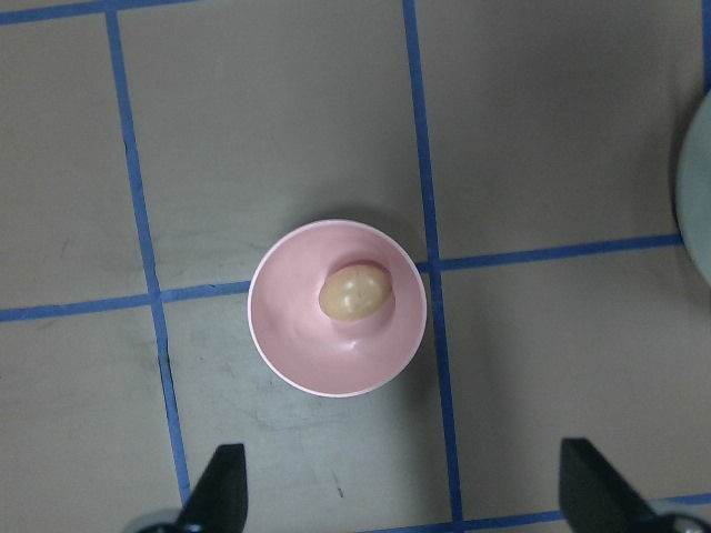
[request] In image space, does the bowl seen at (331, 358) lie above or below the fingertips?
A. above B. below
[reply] A
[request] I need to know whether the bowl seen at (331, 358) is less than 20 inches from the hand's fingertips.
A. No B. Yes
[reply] B
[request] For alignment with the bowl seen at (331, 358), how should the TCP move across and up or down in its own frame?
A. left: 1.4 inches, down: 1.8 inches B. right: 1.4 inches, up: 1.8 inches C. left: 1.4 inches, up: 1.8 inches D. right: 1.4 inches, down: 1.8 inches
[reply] A
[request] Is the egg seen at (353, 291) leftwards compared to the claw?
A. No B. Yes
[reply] B
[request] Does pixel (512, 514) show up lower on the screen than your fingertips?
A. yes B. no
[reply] A
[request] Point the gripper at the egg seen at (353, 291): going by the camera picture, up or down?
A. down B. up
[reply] B
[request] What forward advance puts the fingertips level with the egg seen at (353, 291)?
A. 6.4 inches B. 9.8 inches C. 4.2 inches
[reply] B
